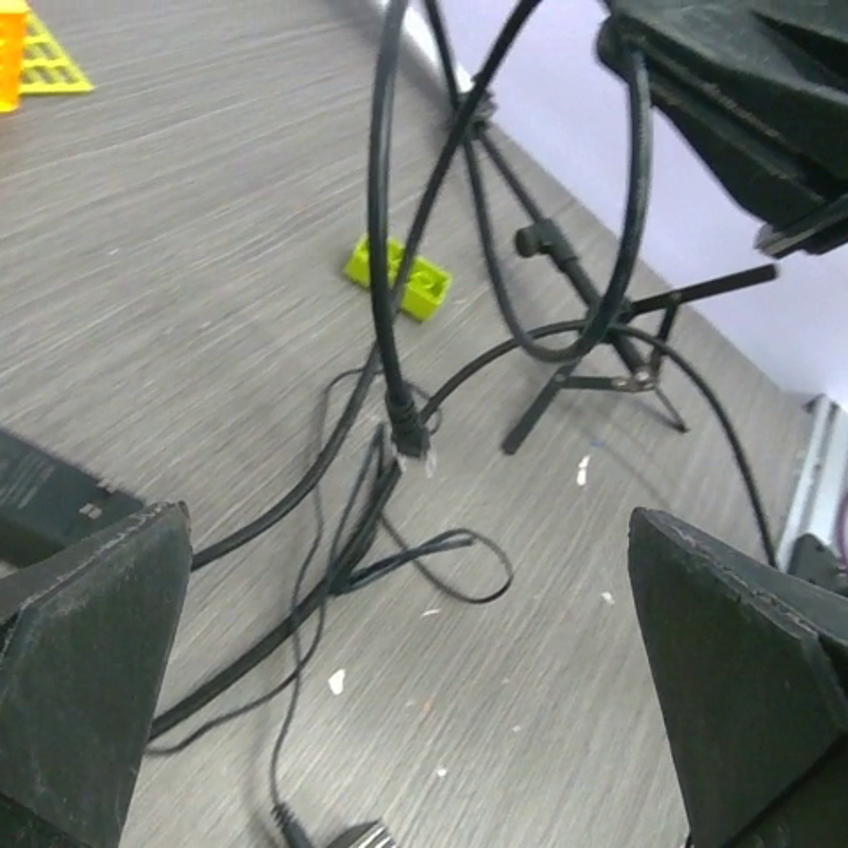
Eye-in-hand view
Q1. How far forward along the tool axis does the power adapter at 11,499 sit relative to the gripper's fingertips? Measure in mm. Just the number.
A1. 76

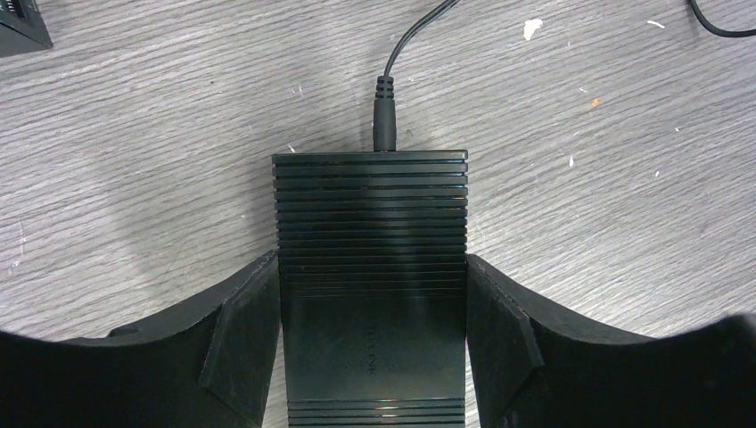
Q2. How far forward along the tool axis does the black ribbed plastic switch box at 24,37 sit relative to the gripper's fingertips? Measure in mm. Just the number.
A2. 40

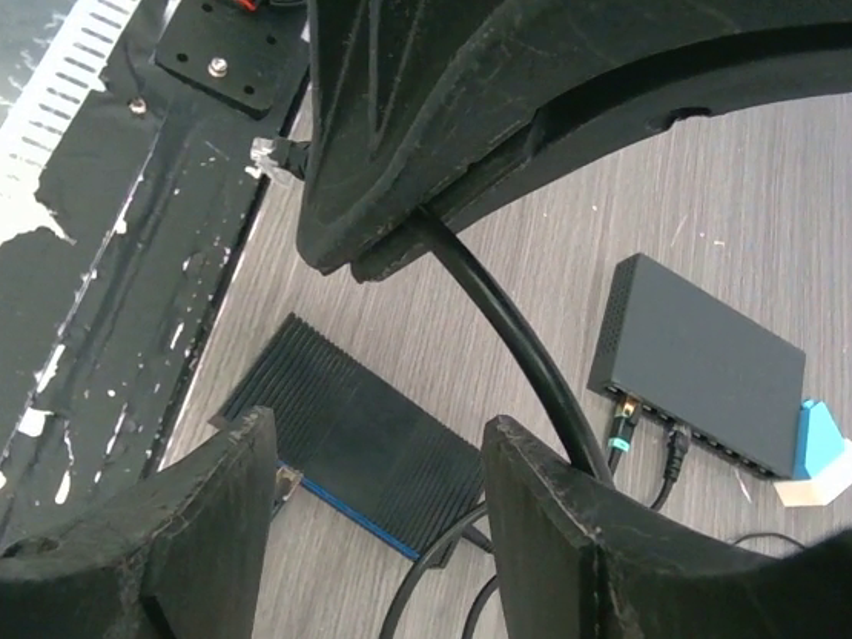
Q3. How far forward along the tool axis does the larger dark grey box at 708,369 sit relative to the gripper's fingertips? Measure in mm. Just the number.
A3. 189

